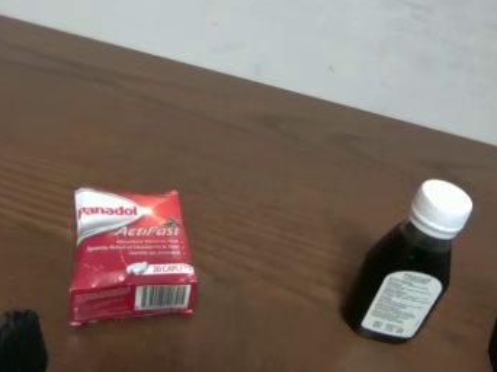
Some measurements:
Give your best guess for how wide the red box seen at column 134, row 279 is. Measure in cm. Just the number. 6.4
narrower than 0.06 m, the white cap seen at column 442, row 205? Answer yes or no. Yes.
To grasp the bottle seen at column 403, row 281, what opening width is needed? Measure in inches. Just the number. 1.8
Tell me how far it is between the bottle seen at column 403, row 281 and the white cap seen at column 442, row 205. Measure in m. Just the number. 0.053
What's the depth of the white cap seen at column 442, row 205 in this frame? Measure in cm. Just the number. 25.5
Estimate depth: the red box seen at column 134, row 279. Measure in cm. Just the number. 26.5
